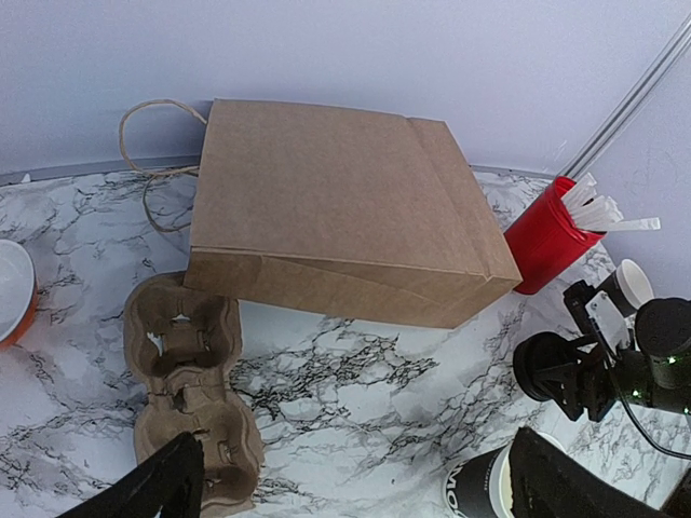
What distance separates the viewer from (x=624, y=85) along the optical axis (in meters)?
0.568

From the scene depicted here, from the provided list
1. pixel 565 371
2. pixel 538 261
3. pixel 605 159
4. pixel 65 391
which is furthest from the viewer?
pixel 605 159

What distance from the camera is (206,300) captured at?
1.056 ft

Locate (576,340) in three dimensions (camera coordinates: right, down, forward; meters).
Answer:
(0.288, 0.095, 0.401)

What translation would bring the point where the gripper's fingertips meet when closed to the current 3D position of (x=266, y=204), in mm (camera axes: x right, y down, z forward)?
(-64, -99, 169)

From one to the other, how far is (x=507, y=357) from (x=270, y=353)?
0.297 meters

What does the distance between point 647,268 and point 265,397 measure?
82.8 cm

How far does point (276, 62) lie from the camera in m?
0.391

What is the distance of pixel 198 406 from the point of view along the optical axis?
0.261 meters

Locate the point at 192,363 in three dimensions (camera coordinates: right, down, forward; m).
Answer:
(-0.149, 0.091, 0.312)

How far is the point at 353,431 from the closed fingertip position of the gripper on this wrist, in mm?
259

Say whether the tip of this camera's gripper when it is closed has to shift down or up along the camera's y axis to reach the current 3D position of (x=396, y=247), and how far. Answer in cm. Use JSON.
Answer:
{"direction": "up", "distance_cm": 6.8}

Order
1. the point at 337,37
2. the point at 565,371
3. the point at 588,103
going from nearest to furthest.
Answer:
1. the point at 565,371
2. the point at 337,37
3. the point at 588,103

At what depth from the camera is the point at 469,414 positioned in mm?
373

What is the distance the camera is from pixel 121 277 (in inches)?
13.21

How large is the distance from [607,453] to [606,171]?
64.8cm

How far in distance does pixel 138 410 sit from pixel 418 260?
28.0 cm

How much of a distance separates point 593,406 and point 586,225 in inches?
8.31

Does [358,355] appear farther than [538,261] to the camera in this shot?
No

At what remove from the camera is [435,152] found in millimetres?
414

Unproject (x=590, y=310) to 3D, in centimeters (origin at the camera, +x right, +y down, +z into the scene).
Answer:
(23.8, 4.4, 31.0)

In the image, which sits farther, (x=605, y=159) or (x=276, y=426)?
(x=605, y=159)

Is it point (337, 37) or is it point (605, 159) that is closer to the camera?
point (337, 37)

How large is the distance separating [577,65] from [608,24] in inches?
4.03

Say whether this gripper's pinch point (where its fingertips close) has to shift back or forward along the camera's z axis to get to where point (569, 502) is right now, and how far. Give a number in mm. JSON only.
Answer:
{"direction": "back", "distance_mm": 35}

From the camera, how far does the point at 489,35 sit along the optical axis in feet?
1.395

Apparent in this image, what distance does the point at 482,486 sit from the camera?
0.812 feet
